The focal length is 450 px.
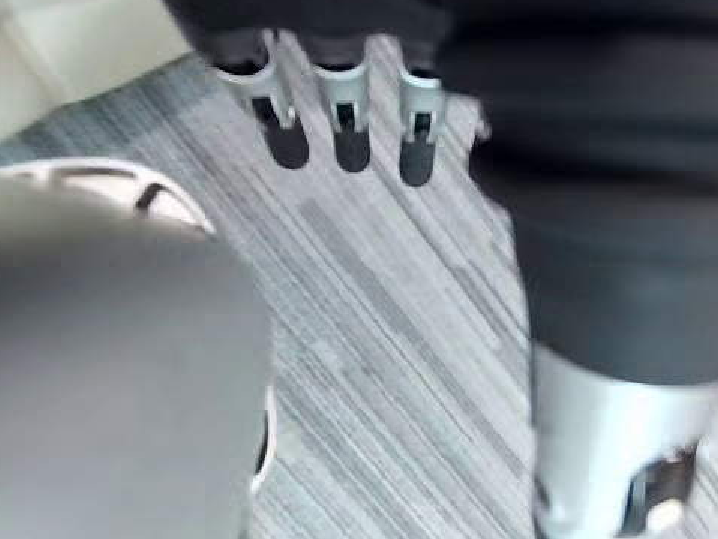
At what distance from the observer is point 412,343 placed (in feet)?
2.14

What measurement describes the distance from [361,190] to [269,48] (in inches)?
21.77

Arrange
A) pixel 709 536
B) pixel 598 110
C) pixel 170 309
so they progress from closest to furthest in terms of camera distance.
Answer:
pixel 598 110 → pixel 170 309 → pixel 709 536

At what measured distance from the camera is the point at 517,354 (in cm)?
70.8

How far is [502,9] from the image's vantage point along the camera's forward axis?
73mm

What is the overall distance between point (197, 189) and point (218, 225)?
0.164ft

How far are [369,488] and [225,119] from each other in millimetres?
520

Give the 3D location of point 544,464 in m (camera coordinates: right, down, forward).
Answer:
(0.049, 0.052, 0.116)

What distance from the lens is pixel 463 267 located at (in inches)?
27.26

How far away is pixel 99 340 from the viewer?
0.11 metres

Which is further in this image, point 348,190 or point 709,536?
point 709,536

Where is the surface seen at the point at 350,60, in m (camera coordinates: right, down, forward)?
(-0.002, -0.055, 0.117)

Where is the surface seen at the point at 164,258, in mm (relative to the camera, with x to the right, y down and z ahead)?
(-59, -4, 145)

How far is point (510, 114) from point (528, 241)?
0.03m

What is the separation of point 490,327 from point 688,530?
0.54 m

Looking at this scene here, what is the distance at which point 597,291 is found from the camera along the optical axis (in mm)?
85

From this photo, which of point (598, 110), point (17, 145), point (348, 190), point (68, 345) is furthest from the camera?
point (348, 190)

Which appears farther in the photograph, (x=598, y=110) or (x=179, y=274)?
(x=179, y=274)

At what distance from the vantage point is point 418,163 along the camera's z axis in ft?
0.51

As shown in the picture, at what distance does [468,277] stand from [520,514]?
14.57 inches

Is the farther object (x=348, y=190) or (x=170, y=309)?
(x=348, y=190)

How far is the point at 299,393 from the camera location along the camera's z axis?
595 millimetres

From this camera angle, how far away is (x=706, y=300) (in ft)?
0.25
